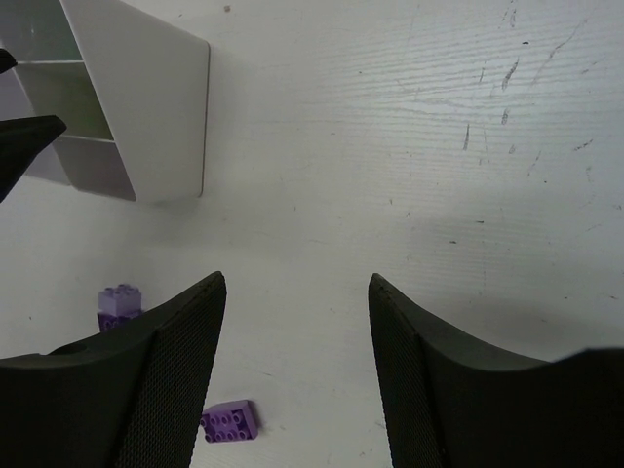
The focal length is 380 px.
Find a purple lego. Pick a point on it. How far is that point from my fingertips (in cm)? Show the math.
Where the fingertips would meet: pixel (296, 282), depth ~ 14.9 cm
Purple lego: pixel (228, 421), depth ~ 36.0 cm
Ahead = object depth - fingertip depth = 36.0 - 14.9 = 21.1 cm
Right of the fingertips ~ -7.3 cm
Down from the fingertips ~ 15.6 cm
Distance = sqrt(ahead**2 + right**2 + down**2) = sqrt(21.1**2 + (-7.3)**2 + 15.6**2) = 27.2 cm
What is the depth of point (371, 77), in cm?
27.2
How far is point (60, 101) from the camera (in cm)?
31.8
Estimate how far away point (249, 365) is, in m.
0.366
